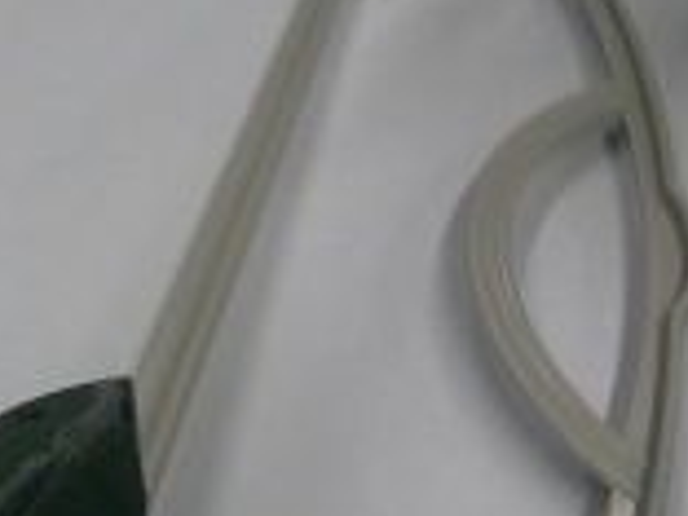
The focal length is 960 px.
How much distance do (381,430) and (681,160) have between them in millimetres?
115

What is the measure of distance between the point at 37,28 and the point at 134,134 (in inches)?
2.18

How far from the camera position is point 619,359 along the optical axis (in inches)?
7.73

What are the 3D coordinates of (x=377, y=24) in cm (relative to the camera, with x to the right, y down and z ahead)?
(1.1, -6.7, 28.5)

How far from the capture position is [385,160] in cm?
24.2

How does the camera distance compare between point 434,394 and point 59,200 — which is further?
point 59,200

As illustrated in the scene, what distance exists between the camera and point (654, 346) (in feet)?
0.651

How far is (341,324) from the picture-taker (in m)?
0.204

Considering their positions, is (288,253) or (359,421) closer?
(359,421)

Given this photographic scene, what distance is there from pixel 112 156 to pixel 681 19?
17.2 cm

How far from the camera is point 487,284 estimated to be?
21.1cm

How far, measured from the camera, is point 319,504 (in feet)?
0.569

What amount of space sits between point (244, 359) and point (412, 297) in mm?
39

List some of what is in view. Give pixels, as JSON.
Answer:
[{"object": "hanger", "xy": [646, 341]}]

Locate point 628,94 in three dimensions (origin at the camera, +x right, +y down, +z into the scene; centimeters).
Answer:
(7.9, -4.5, 26.1)

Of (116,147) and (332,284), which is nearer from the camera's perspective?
(332,284)

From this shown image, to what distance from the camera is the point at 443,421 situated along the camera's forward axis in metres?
0.186

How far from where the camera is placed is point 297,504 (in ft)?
0.569
